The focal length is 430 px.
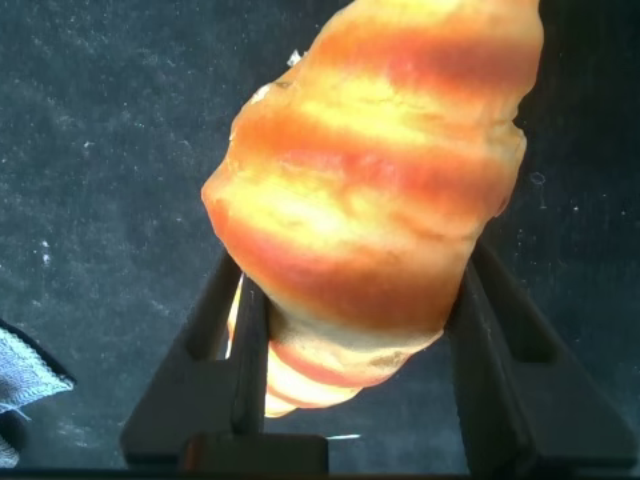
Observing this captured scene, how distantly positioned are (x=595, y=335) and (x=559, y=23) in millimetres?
111

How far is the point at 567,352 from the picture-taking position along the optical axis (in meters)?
0.09

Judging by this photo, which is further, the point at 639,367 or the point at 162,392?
the point at 639,367

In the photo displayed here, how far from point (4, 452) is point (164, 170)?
0.17 meters

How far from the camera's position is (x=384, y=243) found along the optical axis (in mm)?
96

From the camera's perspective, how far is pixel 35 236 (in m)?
0.14

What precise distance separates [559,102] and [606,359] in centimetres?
10.8

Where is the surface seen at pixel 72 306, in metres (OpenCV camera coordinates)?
(-0.090, 0.024, 0.156)

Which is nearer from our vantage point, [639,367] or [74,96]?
[74,96]

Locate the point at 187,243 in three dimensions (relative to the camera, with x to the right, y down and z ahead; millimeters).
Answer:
(-42, 1, 138)

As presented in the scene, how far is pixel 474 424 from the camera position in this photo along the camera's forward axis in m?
0.10

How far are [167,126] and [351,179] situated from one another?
55 mm

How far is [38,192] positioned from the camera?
0.422 ft

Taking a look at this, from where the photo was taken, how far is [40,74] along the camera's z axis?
4.26 inches

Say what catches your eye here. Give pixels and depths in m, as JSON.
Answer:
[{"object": "croissant", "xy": [370, 200], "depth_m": 0.093}]

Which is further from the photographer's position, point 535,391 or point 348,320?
point 348,320

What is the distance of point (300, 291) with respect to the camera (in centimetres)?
10.0

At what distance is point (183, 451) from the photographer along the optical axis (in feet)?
0.23
